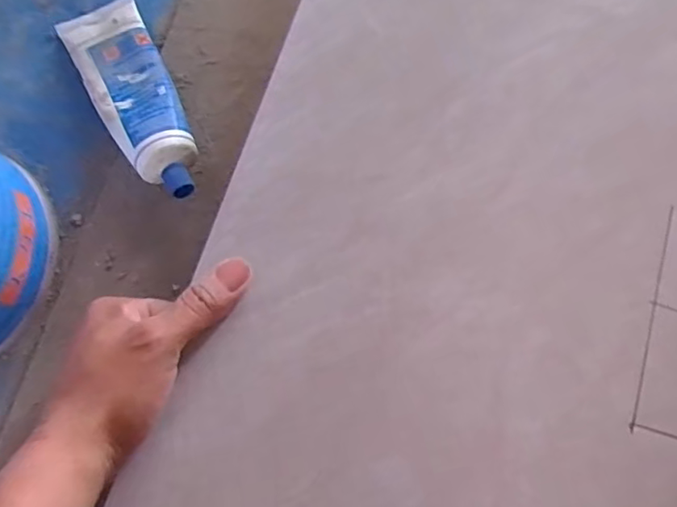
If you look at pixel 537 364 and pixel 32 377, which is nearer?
pixel 537 364

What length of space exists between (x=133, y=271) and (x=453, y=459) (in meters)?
0.239

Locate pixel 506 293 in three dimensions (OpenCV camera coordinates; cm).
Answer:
(9.7, 2.3, 31.5)

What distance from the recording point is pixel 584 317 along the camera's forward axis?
0.316 m

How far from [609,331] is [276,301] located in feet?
0.634

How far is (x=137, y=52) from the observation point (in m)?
0.400

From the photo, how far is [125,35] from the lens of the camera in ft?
1.330

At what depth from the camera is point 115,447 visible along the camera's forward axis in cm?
27.3

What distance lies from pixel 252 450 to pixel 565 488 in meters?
0.169

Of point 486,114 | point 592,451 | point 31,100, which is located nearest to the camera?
point 592,451

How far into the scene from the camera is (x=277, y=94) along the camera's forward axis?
34.2cm

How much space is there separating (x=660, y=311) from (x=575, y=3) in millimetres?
208

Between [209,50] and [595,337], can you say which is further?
[209,50]

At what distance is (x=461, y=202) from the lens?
1.060 feet

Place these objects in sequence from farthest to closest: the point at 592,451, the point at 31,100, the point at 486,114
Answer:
the point at 31,100 → the point at 486,114 → the point at 592,451

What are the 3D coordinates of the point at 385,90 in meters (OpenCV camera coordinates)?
(0.029, -0.102, 0.341)

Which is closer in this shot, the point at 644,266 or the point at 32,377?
the point at 644,266

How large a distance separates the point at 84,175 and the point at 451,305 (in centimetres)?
27.4

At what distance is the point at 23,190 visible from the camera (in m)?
0.358

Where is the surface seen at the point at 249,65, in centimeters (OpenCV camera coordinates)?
(-6.7, -14.2, 41.1)

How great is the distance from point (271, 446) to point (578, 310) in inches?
7.50

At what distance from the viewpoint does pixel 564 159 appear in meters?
0.335

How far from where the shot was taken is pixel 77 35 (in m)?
0.412
